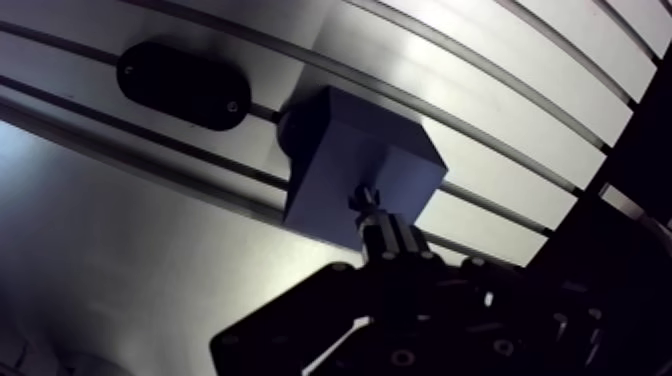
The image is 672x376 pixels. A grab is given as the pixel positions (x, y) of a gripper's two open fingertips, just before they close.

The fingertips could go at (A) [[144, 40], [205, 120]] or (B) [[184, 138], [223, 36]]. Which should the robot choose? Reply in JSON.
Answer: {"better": "B", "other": "finger_hits_object"}

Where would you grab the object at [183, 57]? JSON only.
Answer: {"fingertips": [[167, 135], [191, 22]]}

